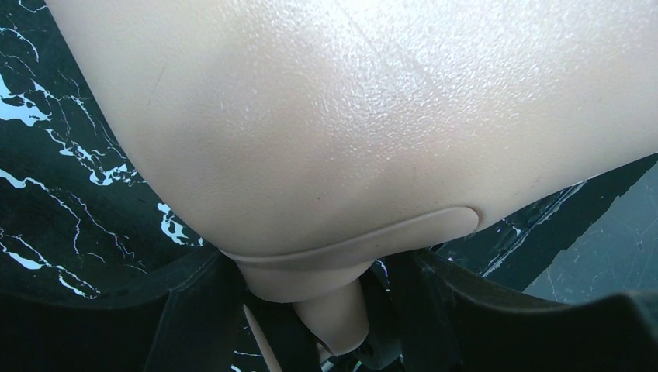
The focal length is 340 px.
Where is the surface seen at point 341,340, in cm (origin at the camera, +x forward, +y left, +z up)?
(12.9, -0.7, -5.8)

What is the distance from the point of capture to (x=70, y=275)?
0.293 m

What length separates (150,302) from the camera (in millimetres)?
64

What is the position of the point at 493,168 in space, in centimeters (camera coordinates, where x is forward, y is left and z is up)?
(8.7, -4.4, 0.5)

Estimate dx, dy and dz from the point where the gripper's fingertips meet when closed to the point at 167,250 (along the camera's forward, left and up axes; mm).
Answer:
(151, 137, -38)

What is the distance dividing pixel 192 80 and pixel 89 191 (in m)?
0.260

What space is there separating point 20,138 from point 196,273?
27.1cm

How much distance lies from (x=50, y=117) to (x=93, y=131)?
0.102 feet

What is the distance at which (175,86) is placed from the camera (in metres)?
0.078

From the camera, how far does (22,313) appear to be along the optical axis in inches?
1.57

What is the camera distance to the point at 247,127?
7.9 centimetres

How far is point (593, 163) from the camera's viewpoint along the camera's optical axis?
97mm

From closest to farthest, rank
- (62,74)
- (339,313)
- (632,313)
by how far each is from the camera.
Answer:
(632,313), (339,313), (62,74)

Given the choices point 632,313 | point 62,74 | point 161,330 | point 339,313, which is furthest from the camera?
point 62,74

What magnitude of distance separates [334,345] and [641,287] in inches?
18.46

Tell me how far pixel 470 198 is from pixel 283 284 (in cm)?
5.9

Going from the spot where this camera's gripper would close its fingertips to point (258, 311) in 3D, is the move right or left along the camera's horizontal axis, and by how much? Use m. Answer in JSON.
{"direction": "left", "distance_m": 0.021}

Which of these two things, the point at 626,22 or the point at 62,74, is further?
the point at 62,74

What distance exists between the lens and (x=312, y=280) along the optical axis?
0.334 feet

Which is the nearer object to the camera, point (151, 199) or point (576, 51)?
point (576, 51)

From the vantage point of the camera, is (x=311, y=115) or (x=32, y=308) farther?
(x=311, y=115)

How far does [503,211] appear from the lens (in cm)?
9.6

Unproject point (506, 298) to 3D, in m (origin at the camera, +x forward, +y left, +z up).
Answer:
(0.069, -0.038, -0.023)

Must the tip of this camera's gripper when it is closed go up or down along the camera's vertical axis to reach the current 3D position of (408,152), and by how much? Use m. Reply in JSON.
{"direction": "up", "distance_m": 0.027}

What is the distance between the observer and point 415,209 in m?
0.088

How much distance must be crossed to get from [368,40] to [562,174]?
0.228 ft

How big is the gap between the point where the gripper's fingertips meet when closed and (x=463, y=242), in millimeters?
249
